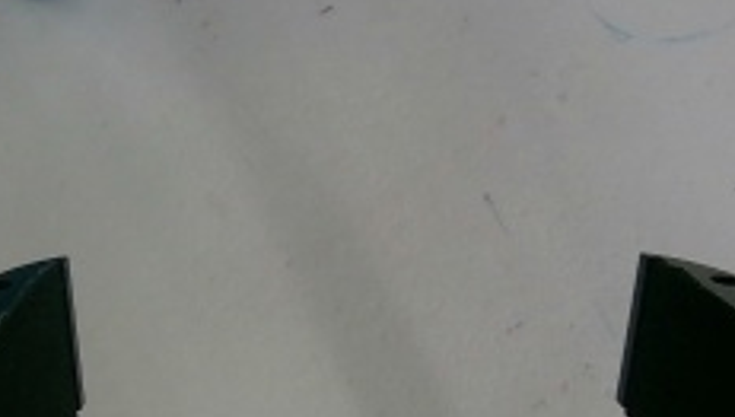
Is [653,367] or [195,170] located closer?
[653,367]

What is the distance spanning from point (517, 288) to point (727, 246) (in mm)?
72

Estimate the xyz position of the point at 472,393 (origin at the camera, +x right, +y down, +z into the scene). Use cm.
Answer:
(3.5, 6.3, 24.0)

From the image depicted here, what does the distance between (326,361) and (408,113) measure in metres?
0.090

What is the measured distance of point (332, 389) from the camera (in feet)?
0.771

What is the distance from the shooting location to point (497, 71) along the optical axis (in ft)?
0.809

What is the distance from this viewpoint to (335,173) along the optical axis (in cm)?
23.9

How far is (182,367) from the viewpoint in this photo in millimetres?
231

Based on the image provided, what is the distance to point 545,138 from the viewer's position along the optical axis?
0.810ft

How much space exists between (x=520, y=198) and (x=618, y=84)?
5.1 centimetres

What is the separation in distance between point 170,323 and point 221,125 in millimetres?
71

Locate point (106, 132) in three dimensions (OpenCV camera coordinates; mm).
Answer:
(-91, -27, 234)

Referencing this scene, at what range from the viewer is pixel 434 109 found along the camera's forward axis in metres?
0.244

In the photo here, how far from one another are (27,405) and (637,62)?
229mm

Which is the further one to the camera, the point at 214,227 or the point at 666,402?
the point at 214,227

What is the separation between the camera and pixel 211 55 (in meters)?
0.238

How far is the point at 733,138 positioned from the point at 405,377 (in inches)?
5.41

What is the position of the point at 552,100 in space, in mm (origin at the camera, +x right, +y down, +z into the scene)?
(62, -36, 248)

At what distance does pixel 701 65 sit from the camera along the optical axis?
0.831ft

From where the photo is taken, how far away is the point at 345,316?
0.237m
